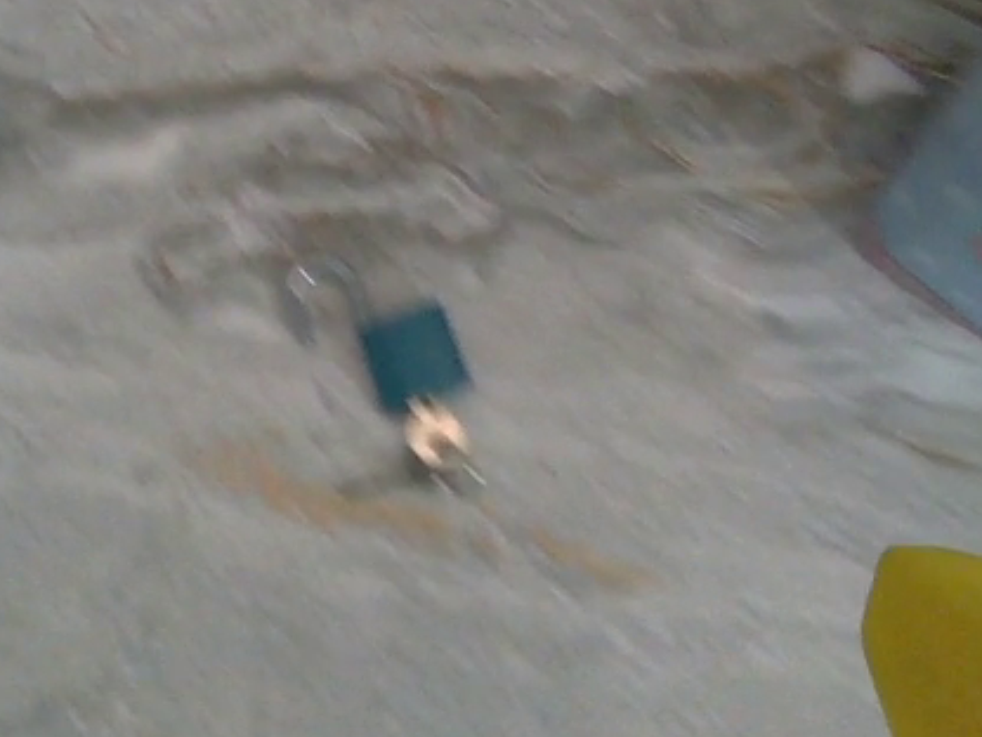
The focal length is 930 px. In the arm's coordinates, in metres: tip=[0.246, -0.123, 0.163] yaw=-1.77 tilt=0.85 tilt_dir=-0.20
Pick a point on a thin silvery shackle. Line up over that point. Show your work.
Thin silvery shackle: pixel (310, 279)
Where the gripper would land: (393, 616)
Gap right in the picture ≈ -0.023 m
Gap up in the picture ≈ 0.088 m
Picture right, in the arm's axes = (cos(yaw), sin(yaw)) = (cos(-1.77), sin(-1.77)) = (-0.198, -0.980)
Picture up, in the arm's axes = (-sin(yaw), cos(yaw)) = (0.980, -0.198)
Move = gap right × picture right + gap up × picture up = -0.023 × (-0.198, -0.980) + 0.088 × (0.980, -0.198) = (0.091, 0.005) m
Target = tip + move = (0.246, -0.123) + (0.091, 0.005) = (0.337, -0.118) m
Length of the move = √(0.091² + 0.005²) = 0.091 m
Already lined up (within 0.02 m)? 0.091 ≥ 0.02, so no
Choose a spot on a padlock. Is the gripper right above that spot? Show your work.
Padlock: pixel (411, 353)
Where the gripper would land: (393, 616)
Gap right in the picture ≈ 0.005 m
Gap up in the picture ≈ 0.066 m
Picture right, in the arm's axes = (cos(yaw), sin(yaw)) = (cos(-1.77), sin(-1.77)) = (-0.198, -0.980)
Picture up, in the arm's axes = (-sin(yaw), cos(yaw)) = (0.980, -0.198)
Move = gap right × picture right + gap up × picture up = 0.005 × (-0.198, -0.980) + 0.066 × (0.980, -0.198) = (0.064, -0.018) m
Target = tip + move = (0.246, -0.123) + (0.064, -0.018) = (0.310, -0.141) m
Length of the move = √(0.064² + (-0.018)²) = 0.066 m
Lined up (within 0.02 m)? 0.066 ≥ 0.02, so no
